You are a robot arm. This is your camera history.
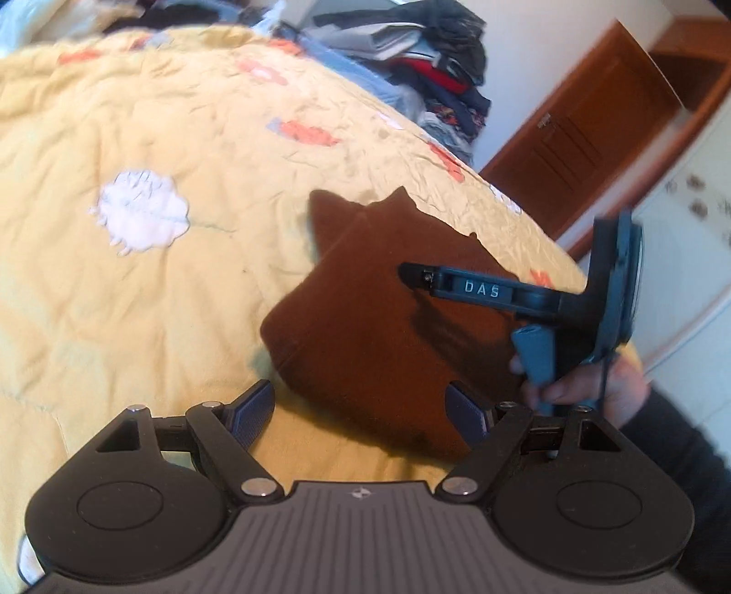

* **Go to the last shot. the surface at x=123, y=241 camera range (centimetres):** 15.0
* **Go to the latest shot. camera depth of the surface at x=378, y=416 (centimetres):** 16.9
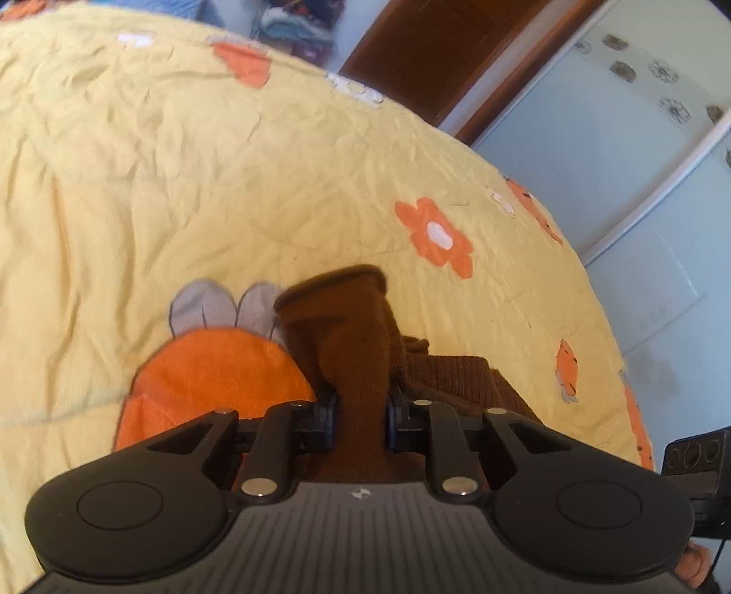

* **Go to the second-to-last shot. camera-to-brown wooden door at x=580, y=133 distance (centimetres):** 193.0
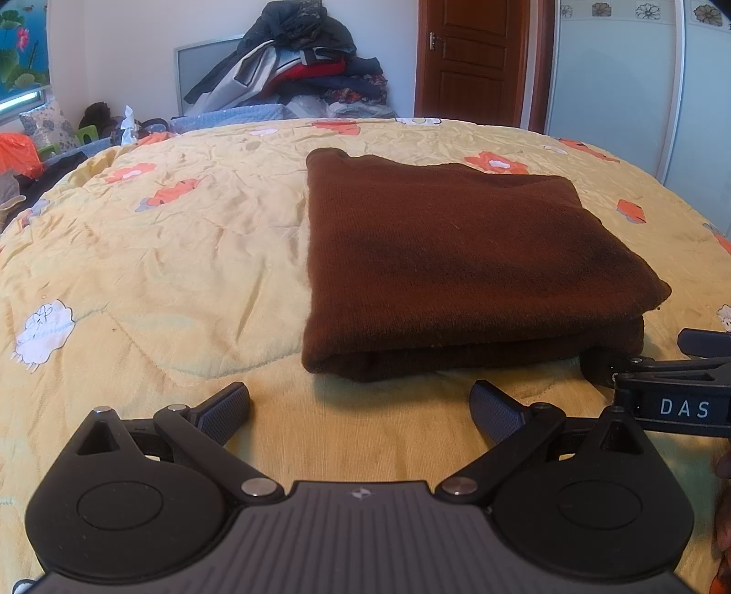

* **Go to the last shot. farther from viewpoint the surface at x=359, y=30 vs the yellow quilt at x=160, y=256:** surface at x=359, y=30
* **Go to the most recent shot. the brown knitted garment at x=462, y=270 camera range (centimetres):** 15.8
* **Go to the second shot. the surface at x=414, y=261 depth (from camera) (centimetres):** 27.2
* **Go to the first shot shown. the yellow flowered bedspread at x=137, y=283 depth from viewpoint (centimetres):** 14.4
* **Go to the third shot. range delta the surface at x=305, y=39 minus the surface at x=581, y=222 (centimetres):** 133.5
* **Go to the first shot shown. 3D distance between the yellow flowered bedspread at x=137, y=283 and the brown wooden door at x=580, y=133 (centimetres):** 281.5
